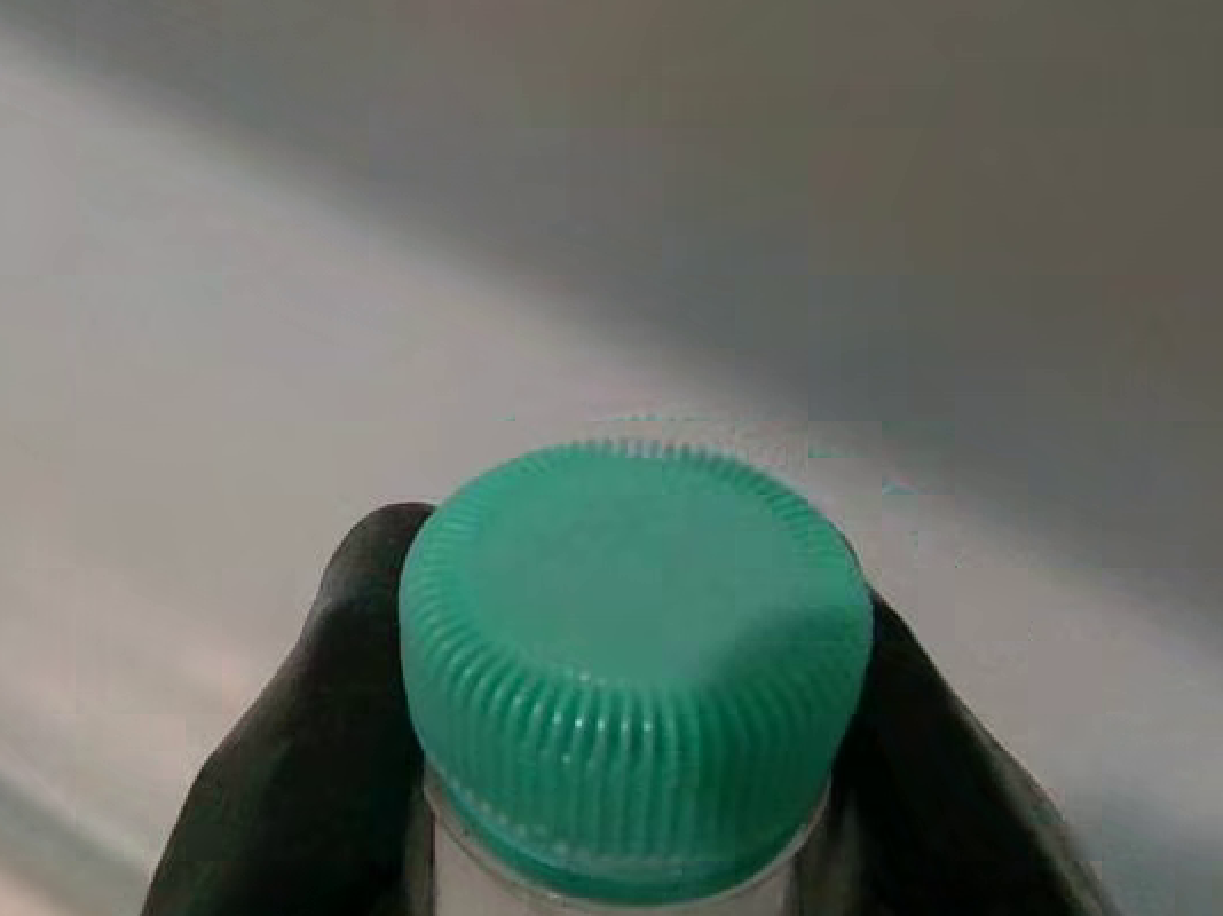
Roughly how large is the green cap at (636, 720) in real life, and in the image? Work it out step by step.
Real size ~ 3.5 cm
Endpoints: (636, 443), (636, 903)
Size in pixels = 903 - 443 = 460 px
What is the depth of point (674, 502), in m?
0.071
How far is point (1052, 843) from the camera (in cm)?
6.0
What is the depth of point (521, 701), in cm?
5.9
